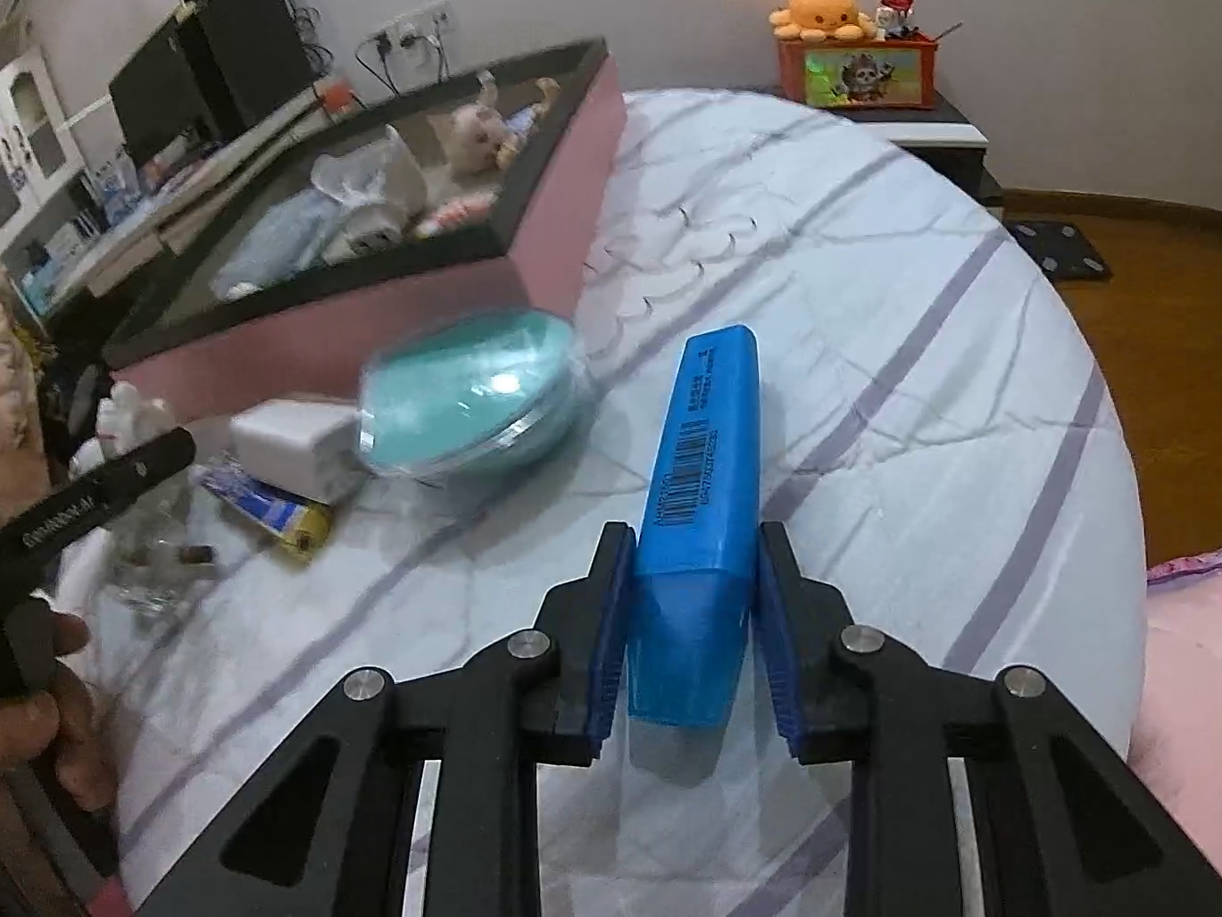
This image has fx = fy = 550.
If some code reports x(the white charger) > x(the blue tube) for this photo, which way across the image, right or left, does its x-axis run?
left
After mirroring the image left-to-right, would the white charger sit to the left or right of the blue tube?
right
